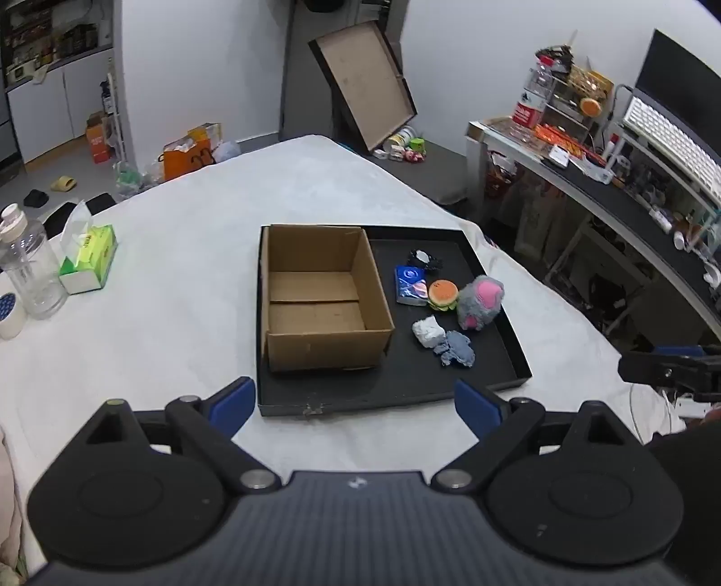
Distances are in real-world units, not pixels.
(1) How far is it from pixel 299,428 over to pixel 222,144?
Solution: Estimated: 160.6 cm.
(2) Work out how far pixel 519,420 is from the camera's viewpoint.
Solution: Roughly 8.0 cm from the viewpoint.
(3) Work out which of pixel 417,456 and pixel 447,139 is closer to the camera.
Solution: Closer: pixel 417,456
